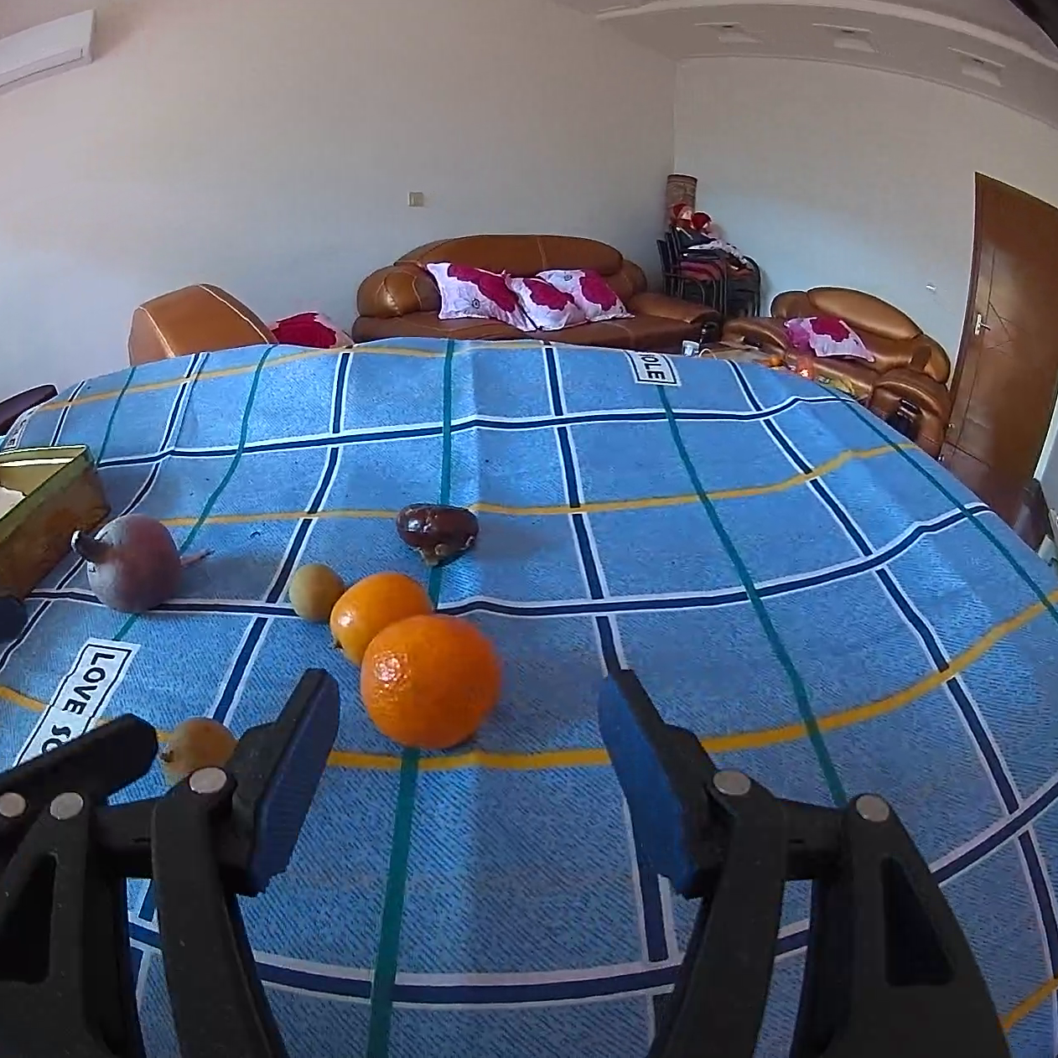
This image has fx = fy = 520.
Input: Of the orange seen at <429, 670> and the small yellow-green fruit seen at <313, 590>, which is a longer way from the camera?
Output: the small yellow-green fruit
Input: Could you estimate how far the dark brown fruit seen at <439, 533> is from the camera?
Output: 0.238 metres
Input: teleop here, will the orange seen at <429, 670> fit between the pads at 0.1 metres open?
Output: yes
